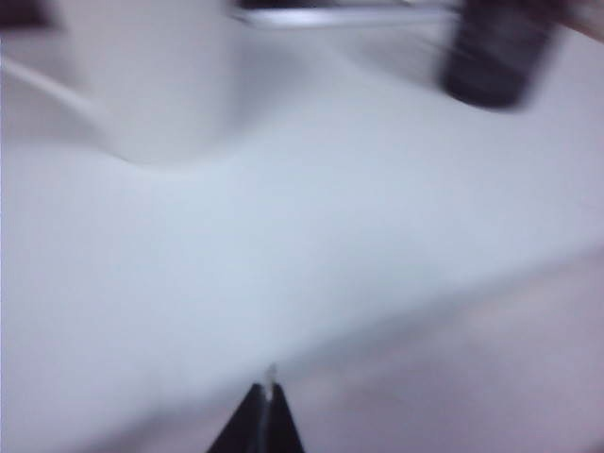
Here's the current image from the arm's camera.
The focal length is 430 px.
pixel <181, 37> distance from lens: 18.4 centimetres
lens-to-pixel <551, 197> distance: 24.8 centimetres
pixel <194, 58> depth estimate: 19.2 centimetres
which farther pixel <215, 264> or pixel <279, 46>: pixel <279, 46>
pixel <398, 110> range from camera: 30.4 centimetres
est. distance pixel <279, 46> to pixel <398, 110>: 12.6 centimetres
